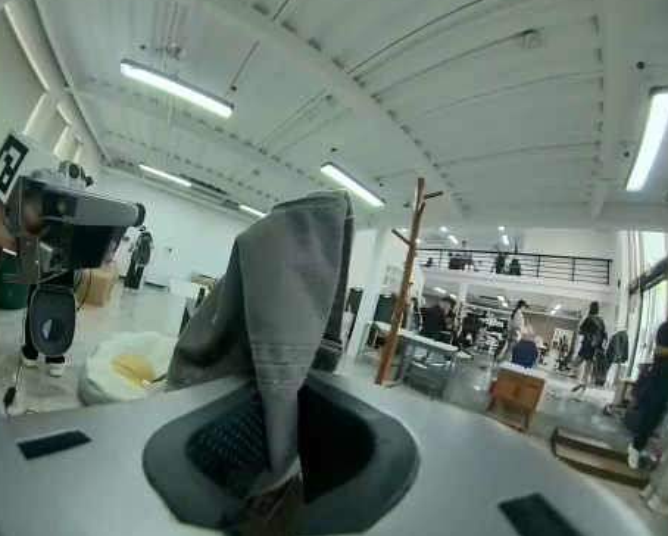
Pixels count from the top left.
Give the depth of the spot at pixel (387,304) relative to the camera. (Unit: centimetres) Use a full sentence.
The camera's distance to the spot at pixel (387,304) comes out to 427 cm.
Which is more close to camera, the spot at pixel (219,136) or the spot at pixel (112,380)? Answer in a sentence.
Comparing the spot at pixel (219,136) and the spot at pixel (112,380), the smaller distance from the camera belongs to the spot at pixel (112,380).
Checking: how far is the spot at pixel (311,147) from my camera right now, in centimetres? Answer in a sentence.
The range from the camera to the spot at pixel (311,147) is 272 cm.
